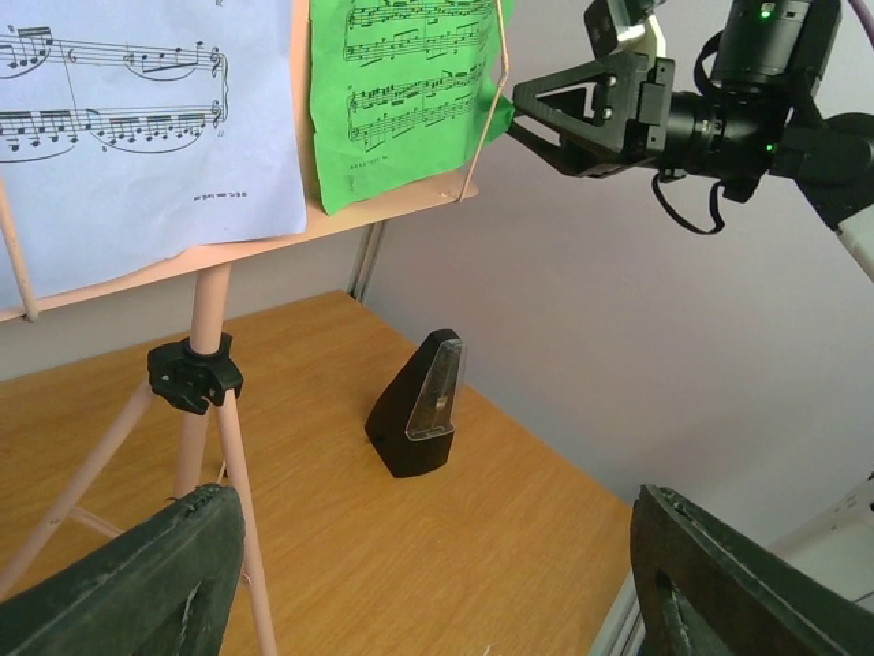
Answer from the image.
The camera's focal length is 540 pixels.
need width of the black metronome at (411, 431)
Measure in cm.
around 10.2 cm
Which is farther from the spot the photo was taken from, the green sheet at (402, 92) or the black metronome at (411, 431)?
the black metronome
